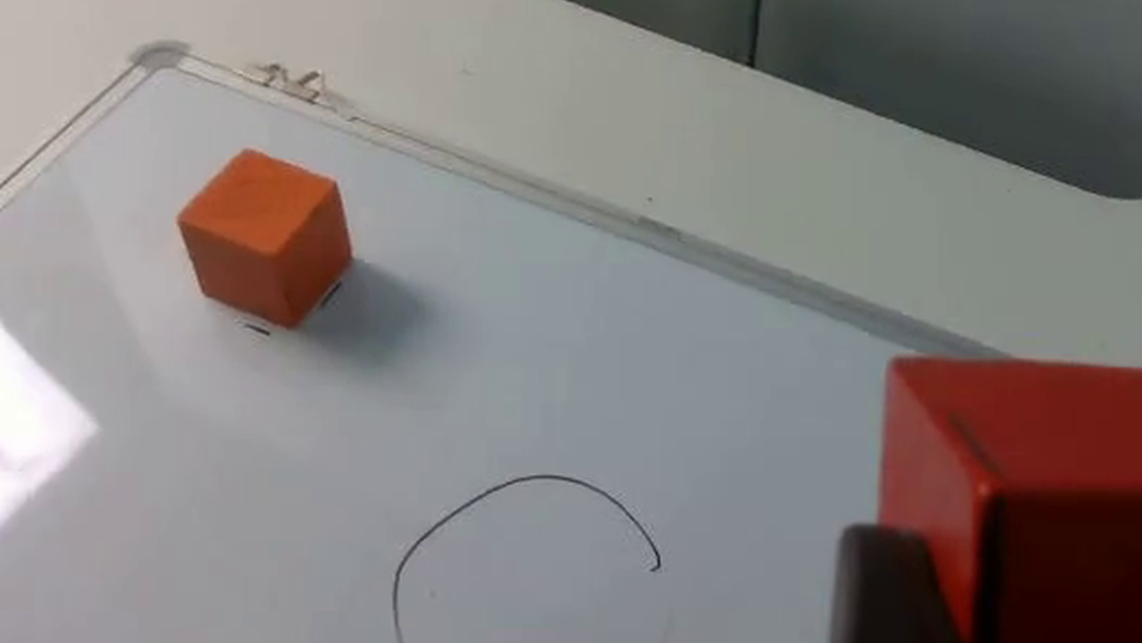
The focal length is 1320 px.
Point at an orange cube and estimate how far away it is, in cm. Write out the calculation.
Location: (263, 229)
Opposite edges: (188, 205), (343, 267)
Apparent size = sqrt((343 - 188)^2 + (267 - 205)^2) = 167 px
Actual size: about 7.4 cm
Depth = focal length * actual size / apparent size = 1320 * 7.4 / 167 = 58.5 cm
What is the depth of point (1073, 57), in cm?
72.2
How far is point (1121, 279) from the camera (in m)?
0.663
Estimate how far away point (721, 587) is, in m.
0.529
